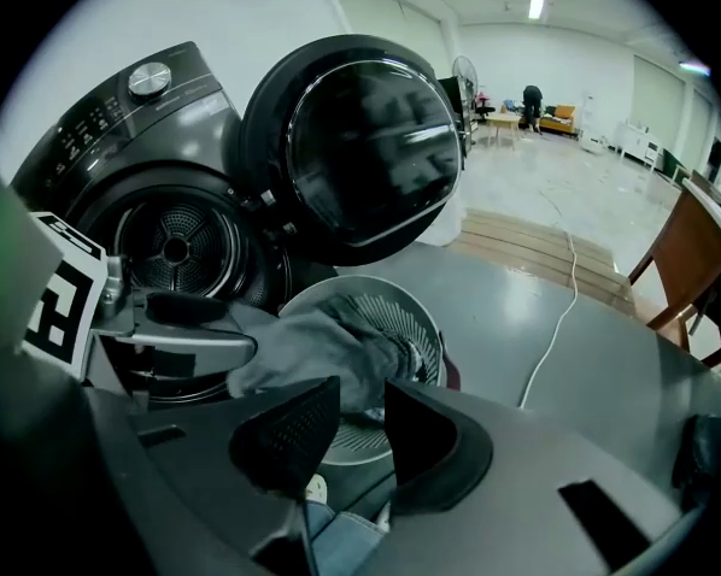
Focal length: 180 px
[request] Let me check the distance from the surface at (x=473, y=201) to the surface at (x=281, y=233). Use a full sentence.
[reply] The segment joining the surface at (x=473, y=201) and the surface at (x=281, y=233) has a length of 1.572 metres.
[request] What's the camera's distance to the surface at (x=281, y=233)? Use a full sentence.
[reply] The surface at (x=281, y=233) sits 0.320 metres from the camera.
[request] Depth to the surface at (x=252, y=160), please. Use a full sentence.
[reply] In this image, the depth of the surface at (x=252, y=160) is roughly 0.216 metres.
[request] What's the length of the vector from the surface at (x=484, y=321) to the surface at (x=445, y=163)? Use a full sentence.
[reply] distance from the surface at (x=484, y=321) to the surface at (x=445, y=163) is roughly 0.443 metres
